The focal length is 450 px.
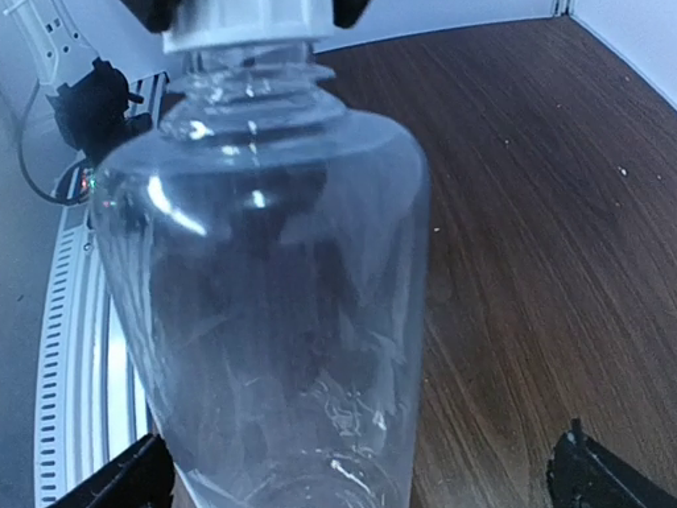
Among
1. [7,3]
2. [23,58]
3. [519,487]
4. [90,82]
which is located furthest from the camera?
[23,58]

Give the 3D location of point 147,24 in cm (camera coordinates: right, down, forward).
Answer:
(-3.2, -3.7, 6.2)

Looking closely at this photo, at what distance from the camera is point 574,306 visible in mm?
349

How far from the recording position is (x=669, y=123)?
1.520ft

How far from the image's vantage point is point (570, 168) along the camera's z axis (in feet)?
1.436

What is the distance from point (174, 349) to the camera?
7.2 centimetres

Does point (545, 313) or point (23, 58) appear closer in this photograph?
point (545, 313)

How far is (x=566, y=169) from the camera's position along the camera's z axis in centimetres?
43.7

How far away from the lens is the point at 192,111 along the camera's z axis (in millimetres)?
75

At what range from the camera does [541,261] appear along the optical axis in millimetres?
379

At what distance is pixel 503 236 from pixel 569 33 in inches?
18.08

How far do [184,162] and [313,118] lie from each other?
24 millimetres

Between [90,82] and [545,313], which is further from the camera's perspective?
[90,82]

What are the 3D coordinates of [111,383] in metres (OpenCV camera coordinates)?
(-0.203, 0.117, 0.356)

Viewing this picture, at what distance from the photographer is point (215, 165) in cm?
7.0

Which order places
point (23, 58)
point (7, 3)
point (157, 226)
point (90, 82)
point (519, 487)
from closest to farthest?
point (157, 226)
point (519, 487)
point (7, 3)
point (90, 82)
point (23, 58)

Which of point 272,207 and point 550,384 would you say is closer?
point 272,207

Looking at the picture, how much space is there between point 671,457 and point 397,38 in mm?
633

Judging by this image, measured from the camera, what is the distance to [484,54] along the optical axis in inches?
22.72

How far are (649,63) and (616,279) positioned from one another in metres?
0.416

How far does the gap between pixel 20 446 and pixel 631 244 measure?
618mm

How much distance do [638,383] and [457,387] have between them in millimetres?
156

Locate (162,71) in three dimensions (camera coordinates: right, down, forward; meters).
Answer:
(-0.289, -0.292, 0.650)
